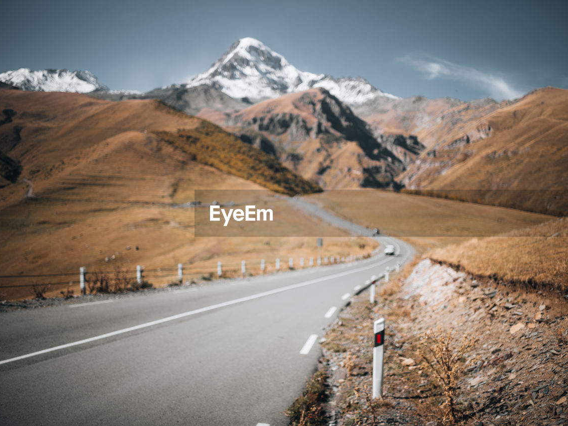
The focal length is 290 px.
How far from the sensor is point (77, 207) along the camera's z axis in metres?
72.2

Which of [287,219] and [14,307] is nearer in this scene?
[14,307]

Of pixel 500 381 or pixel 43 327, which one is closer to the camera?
pixel 500 381

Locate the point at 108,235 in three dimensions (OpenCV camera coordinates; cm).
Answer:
(-2968, 389, 5011)

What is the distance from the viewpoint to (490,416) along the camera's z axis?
2.95 m

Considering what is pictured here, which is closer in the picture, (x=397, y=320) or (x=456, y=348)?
(x=456, y=348)

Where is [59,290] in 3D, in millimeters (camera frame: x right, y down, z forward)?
(-19067, 6650, 25313)

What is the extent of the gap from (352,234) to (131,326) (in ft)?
215

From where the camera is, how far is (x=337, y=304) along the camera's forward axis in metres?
10.6

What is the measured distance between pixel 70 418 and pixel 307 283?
1303 centimetres

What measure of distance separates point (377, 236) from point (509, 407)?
71554 millimetres

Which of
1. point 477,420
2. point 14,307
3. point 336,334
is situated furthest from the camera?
point 14,307

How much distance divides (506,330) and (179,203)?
79.7m

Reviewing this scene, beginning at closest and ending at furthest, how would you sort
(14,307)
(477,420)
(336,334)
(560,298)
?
(477,420)
(560,298)
(336,334)
(14,307)

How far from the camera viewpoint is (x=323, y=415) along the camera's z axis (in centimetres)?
379

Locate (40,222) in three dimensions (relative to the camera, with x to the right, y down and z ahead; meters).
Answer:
(-51.47, 2.12, 63.09)

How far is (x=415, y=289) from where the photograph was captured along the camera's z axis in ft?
31.9

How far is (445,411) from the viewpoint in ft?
10.3

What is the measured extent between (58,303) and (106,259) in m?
33.6

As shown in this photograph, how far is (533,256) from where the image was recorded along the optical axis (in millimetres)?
5918

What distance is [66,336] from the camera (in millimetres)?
6483

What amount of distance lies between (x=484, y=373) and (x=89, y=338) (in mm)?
7333

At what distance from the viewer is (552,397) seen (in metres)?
2.64
